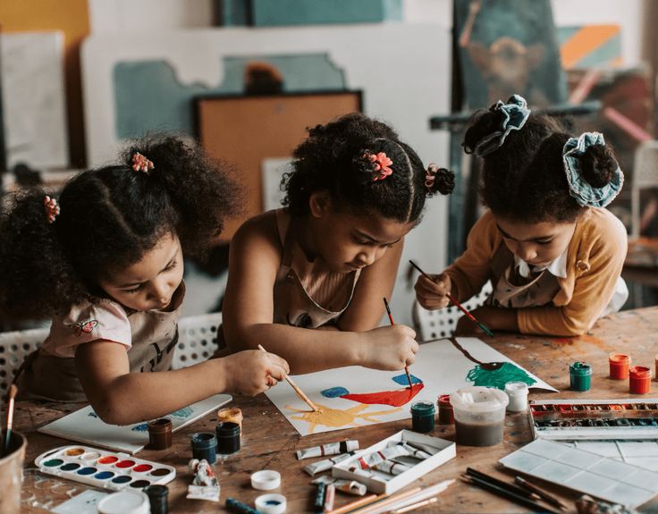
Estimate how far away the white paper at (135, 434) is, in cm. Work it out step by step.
Edge pixels: (39, 427), (213, 411)
Physical span ≈ 30.7 cm
Apparent span = √((213 - 39)² + (427 - 411)²) = 175 px
Focal length ≈ 740 px
Depth = focal length · physical span / apparent span = 740 · 30.7 / 175 = 129.8 cm
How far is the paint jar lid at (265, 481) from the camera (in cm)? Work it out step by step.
Edge pixels: (250, 480), (281, 480)
Physical span ≈ 4.5 cm
Apparent span = 281 - 250 = 31 px
Depth = focal length · physical span / apparent span = 740 · 4.5 / 31 = 107.4 cm
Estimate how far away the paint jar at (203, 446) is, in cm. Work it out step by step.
Edge pixels: (210, 432), (210, 464)
Physical span ≈ 5.0 cm
Apparent span = 464 - 432 = 32 px
Depth = focal length · physical span / apparent span = 740 · 5.0 / 32 = 115.6 cm
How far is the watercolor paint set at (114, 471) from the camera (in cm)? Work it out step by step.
Edge pixels: (40, 454), (168, 483)
Physical span ≈ 20.3 cm
Apparent span = √((168 - 40)² + (483 - 454)²) = 131 px
Depth = focal length · physical span / apparent span = 740 · 20.3 / 131 = 114.7 cm
